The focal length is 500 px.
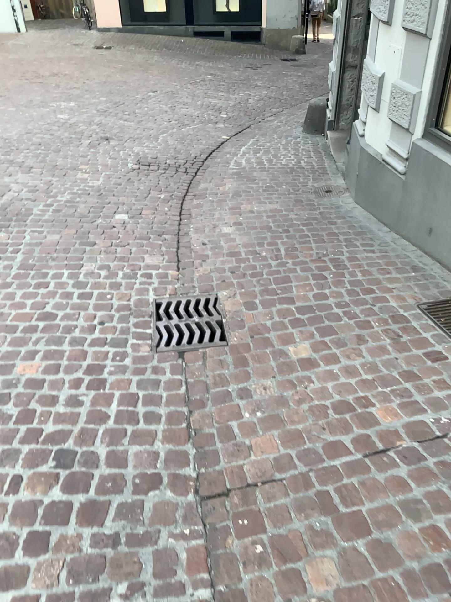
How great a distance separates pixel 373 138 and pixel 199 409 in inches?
97.1

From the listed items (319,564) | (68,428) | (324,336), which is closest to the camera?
(319,564)

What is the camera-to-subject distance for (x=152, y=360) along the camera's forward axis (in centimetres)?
239

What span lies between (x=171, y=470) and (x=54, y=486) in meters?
0.40

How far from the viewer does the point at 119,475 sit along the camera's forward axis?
1.78 metres

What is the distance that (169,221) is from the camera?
3805mm

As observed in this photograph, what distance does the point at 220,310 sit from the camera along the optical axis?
2.77 m

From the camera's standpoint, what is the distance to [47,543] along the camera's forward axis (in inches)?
61.2

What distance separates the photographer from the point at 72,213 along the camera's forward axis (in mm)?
3865

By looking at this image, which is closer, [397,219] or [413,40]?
[413,40]

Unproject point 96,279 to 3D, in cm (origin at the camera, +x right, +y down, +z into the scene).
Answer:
(-77, -9, 302)

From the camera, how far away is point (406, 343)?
2389 millimetres

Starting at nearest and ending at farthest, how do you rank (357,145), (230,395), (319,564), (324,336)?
1. (319,564)
2. (230,395)
3. (324,336)
4. (357,145)

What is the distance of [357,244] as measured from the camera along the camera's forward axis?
337cm

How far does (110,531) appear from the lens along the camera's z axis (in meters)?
1.59

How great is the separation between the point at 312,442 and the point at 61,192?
3.23 metres

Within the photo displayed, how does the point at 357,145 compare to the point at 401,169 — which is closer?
the point at 401,169

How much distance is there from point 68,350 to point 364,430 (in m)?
1.40

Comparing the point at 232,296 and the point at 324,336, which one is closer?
the point at 324,336

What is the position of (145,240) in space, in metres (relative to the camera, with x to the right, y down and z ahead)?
(-0.55, -0.38, 3.52)

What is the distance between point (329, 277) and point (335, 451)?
135 cm

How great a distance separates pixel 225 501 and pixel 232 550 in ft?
0.58

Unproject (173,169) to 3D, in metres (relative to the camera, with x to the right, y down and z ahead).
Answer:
(-0.49, -1.21, 4.88)
